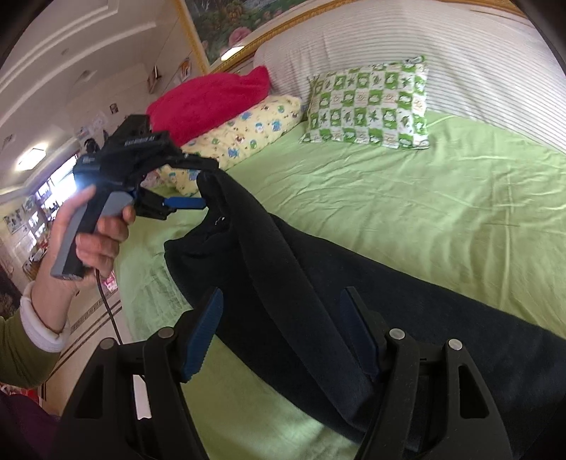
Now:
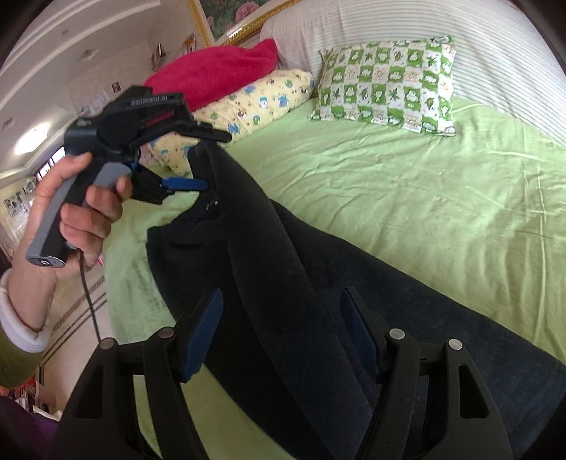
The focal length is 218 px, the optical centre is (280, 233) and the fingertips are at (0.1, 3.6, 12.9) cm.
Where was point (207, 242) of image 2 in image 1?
[217, 252]
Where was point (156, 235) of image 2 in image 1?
[172, 247]
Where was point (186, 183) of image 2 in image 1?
[186, 202]
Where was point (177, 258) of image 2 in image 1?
[194, 264]
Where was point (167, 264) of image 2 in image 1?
[184, 270]
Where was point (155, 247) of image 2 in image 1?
[172, 257]
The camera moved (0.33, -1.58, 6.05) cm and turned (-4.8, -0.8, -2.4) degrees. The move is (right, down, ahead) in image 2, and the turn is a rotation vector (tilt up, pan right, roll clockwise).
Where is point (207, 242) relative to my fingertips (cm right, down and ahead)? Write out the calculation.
Match in image 1: (217, 252)
Lens distortion: too large to triangulate
Estimated depth ~ 25.6 cm
Right of the camera ~ -9.0 cm
Down from the camera ~ 1.1 cm
From the fingertips = (right, down, depth) - fingertips = (-9.0, 1.1, 25.6) - (0.1, 3.6, 12.9) = (-9.1, -2.5, 12.7) cm
Would closing now pinch that exact spot? no
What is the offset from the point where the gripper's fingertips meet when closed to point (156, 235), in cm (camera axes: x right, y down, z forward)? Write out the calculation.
Match in image 1: (172, 247)
Lens distortion: too large to triangulate
Estimated depth ~ 27.8 cm
Right of the camera ~ -17.9 cm
Down from the camera ~ 0.4 cm
From the fingertips = (right, down, depth) - fingertips = (-17.9, 0.4, 27.8) - (0.1, 3.6, 12.9) = (-18.0, -3.2, 14.9) cm
Would closing now pinch that exact spot? no
